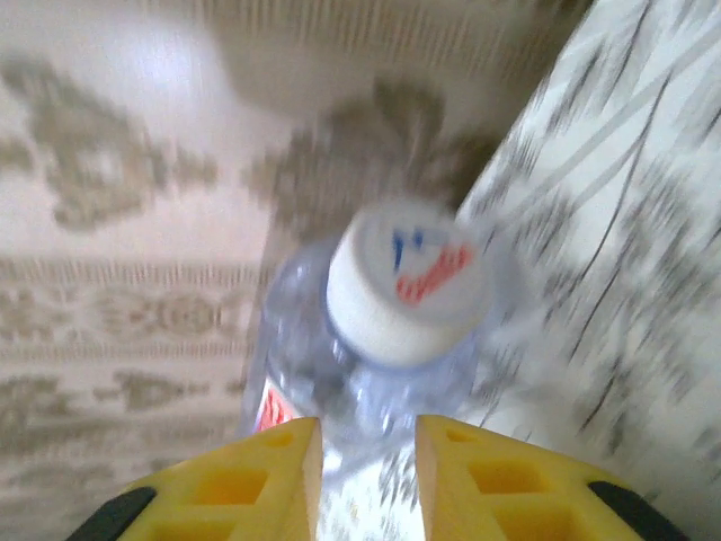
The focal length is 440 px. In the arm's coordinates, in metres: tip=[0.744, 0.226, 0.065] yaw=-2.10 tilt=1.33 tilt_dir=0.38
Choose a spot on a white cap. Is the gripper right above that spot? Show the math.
White cap: at (409, 293)
Spot straight below the gripper: (509, 427)
Gap right in the picture ≈ 0.016 m (as if seen from straight overhead; perspective puts the point's pixel left of the landing spot)
Gap up in the picture ≈ 0.029 m
Picture right, in the arm's axes = (cos(yaw), sin(yaw)) = (cos(-2.10), sin(-2.10)) = (-0.505, -0.863)
Picture up, in the arm's axes = (-sin(yaw), cos(yaw)) = (0.863, -0.505)
Move = gap right · picture right + gap up · picture up = 0.016 · (-0.505, -0.863) + 0.029 · (0.863, -0.505) = (0.017, -0.028) m
Target = tip + move = (0.744, 0.226) + (0.017, -0.028) = (0.761, 0.198) m
Length of the move = √(0.017² + (-0.028)²) = 0.033 m
Lined up (within 0.02 m)? 0.033 ≥ 0.02, so no
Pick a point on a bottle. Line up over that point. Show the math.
Bottle: at (394, 271)
Spot straight below the gripper: (509, 427)
Gap right in the picture ≈ 0.015 m (as if seen from straight overhead; perspective puts the point's pixel left of the landing spot)
Gap up in the picture ≈ 0.033 m
Picture right, in the arm's axes = (cos(yaw), sin(yaw)) = (cos(-2.10), sin(-2.10)) = (-0.505, -0.863)
Picture up, in the arm's axes = (-sin(yaw), cos(yaw)) = (0.863, -0.505)
Move = gap right · picture right + gap up · picture up = 0.015 · (-0.505, -0.863) + 0.033 · (0.863, -0.505) = (0.021, -0.030) m
Target = tip + move = (0.744, 0.226) + (0.021, -0.030) = (0.765, 0.196) m
Length of the move = √(0.021² + (-0.030)²) = 0.037 m
Already lined up (within 0.02 m)? 0.037 ≥ 0.02, so no
